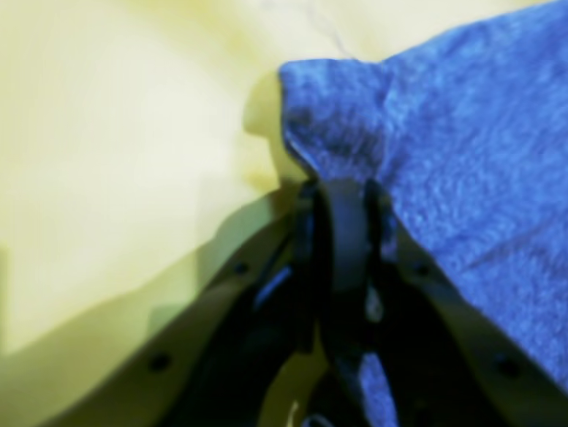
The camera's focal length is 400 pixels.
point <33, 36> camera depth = 101 millimetres
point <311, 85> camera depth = 118 millimetres
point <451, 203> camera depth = 142 millimetres
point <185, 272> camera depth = 116 millimetres
